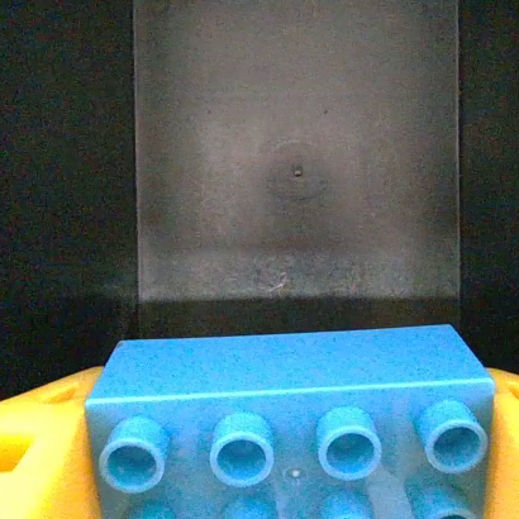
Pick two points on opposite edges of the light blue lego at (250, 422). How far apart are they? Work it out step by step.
Actual size ≈ 6.4 cm
Edges: (87, 422), (490, 422)
Size in pixels = 490 - 87 = 403 px
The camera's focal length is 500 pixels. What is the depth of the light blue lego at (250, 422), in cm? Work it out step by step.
Distance = focal length · actual size / size in pixels = 500 · 6.4 / 403 = 7.9 cm
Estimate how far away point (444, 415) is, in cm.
7.6
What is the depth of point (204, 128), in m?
0.151
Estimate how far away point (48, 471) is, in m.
0.065
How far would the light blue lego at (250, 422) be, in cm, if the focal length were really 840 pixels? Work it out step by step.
Distance = focal length · actual size / size in pixels = 840 · 6.4 / 403 = 13.3 cm
